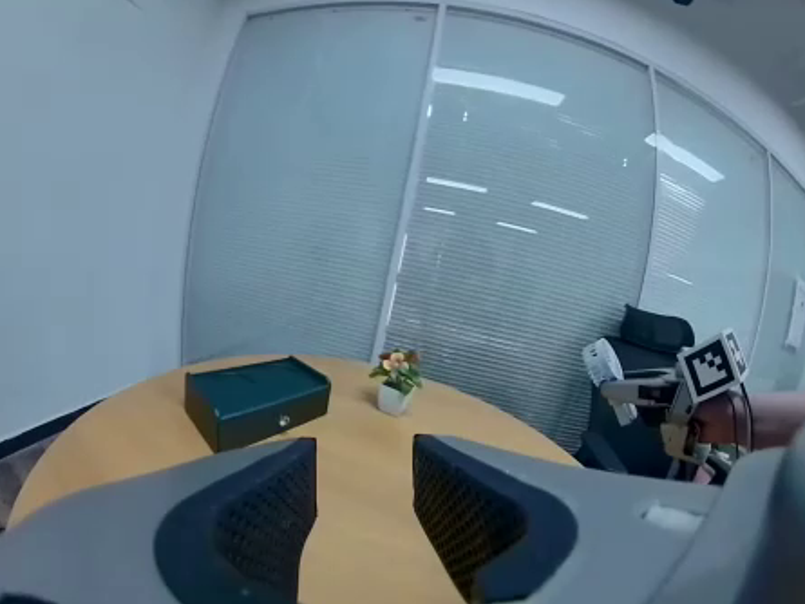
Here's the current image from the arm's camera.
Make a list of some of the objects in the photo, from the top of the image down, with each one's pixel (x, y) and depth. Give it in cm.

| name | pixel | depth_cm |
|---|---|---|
| small potted flower plant | [398, 369] | 58.7 |
| dark green box | [241, 405] | 39.9 |

